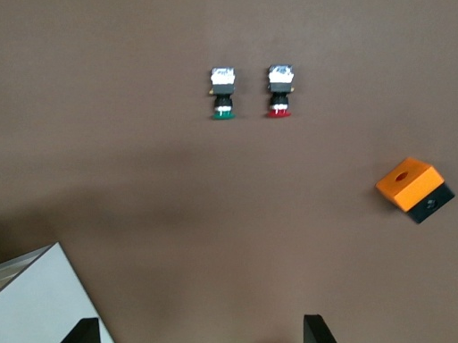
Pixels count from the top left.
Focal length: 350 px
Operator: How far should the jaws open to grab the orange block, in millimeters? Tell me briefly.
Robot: About 77 mm across.
